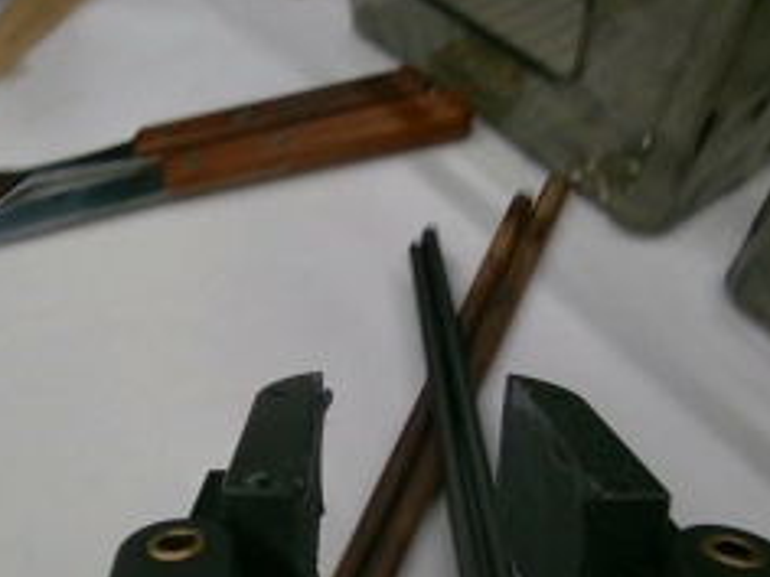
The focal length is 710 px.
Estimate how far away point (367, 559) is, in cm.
15.2
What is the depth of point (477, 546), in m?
0.145
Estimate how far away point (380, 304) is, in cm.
19.3
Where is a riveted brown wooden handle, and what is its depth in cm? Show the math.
Position in the image: (393, 125)
Endpoints: (163, 177), (468, 109)
Apparent size = sqrt((468 - 163)^2 + (177 - 109)^2) = 312 px
Real size ≈ 9.7 cm
Depth = focal length * real size / apparent size = 710 * 9.7 / 312 = 22.1 cm
